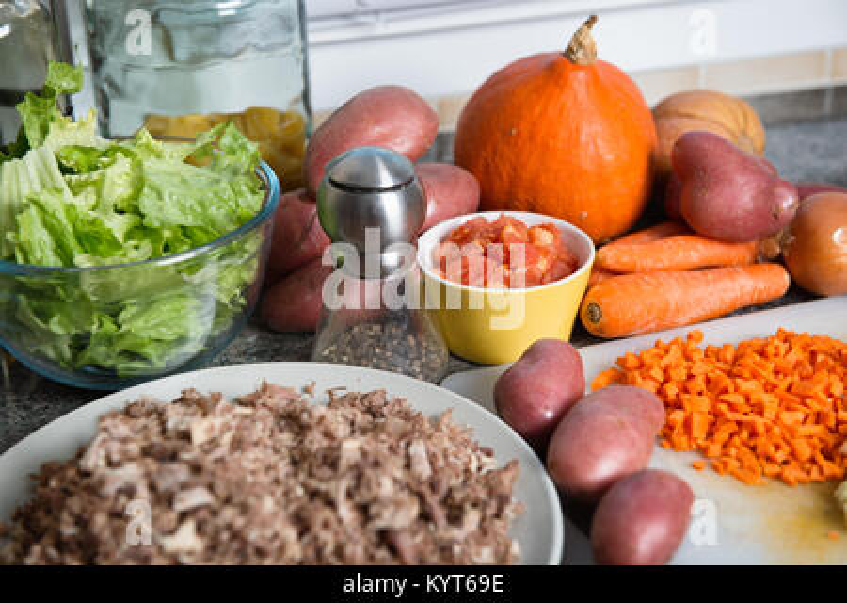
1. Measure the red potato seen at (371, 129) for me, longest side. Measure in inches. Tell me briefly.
That's around 3.5 inches.
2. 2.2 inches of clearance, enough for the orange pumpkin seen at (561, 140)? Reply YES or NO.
NO
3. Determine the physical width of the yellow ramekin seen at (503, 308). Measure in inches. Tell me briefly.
It's about 3.8 inches across.
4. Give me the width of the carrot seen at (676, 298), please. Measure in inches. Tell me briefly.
About 1.4 inches.
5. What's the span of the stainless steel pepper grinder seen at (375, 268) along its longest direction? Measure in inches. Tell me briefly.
5.1 inches end to end.
